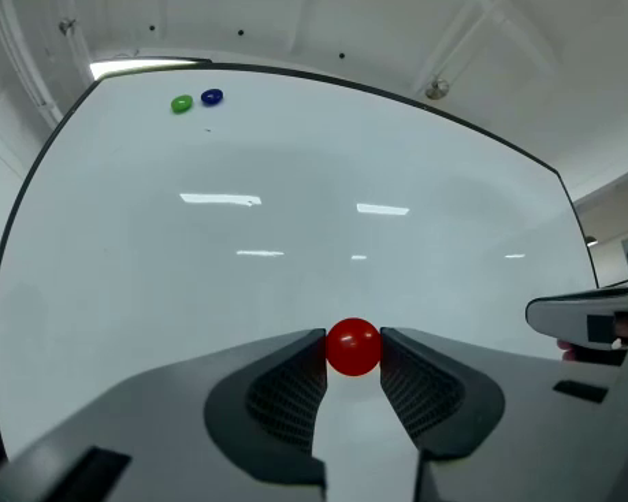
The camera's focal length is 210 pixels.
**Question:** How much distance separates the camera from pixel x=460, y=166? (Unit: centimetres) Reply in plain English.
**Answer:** It's roughly 24.9 centimetres from the lens.

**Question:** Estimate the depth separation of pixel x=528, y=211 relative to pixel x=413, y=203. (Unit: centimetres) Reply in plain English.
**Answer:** Roughly 3.6 centimetres.

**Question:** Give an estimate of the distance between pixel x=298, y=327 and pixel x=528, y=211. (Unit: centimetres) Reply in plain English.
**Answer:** About 43.6 centimetres, straight-line.

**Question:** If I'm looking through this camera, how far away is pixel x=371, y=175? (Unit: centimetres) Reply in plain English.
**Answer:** Close to 21.7 centimetres.

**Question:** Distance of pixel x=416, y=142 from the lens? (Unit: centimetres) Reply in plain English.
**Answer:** Close to 24.7 centimetres.

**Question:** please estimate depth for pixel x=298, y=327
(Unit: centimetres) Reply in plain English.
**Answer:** About 16.5 centimetres from the camera.

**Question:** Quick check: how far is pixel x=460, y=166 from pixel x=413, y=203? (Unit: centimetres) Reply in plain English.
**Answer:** Around 13.6 centimetres.

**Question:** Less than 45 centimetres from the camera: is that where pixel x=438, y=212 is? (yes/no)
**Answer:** Yes.

